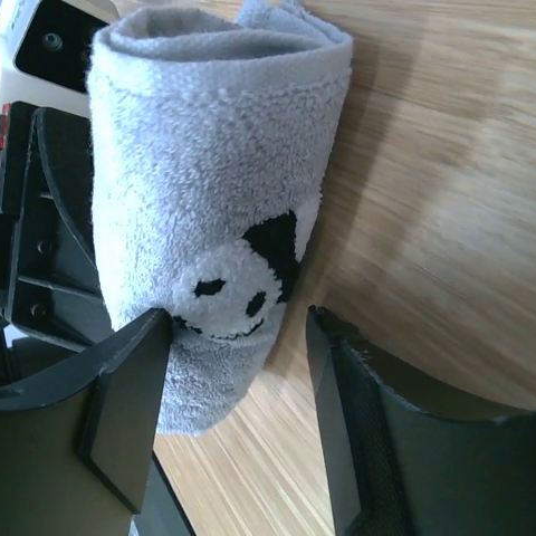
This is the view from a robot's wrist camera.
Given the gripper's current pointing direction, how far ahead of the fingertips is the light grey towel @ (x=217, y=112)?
0.4 inches
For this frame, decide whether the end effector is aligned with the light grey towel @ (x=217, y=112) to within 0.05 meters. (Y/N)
N
